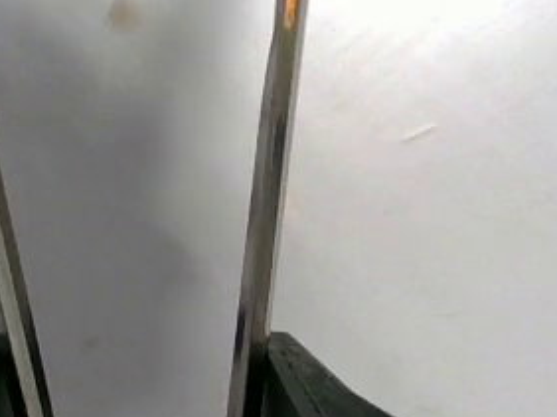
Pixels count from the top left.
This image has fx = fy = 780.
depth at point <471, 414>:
22 cm
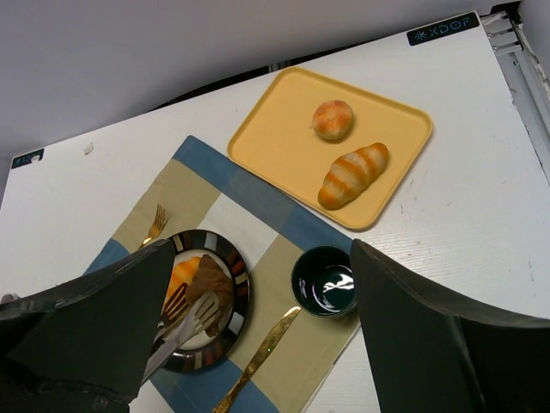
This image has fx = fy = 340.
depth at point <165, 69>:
67 cm
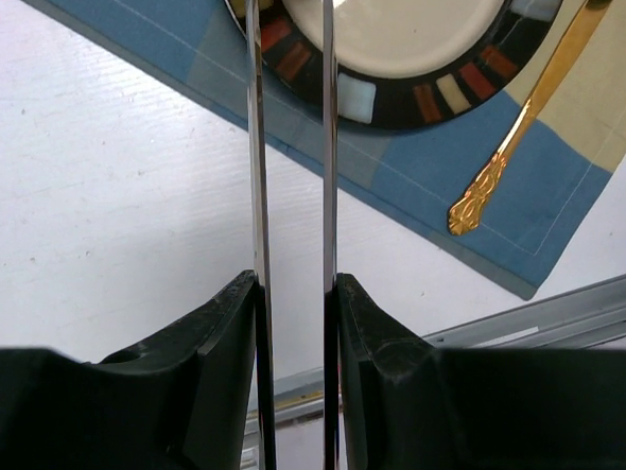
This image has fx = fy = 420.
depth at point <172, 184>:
27 cm
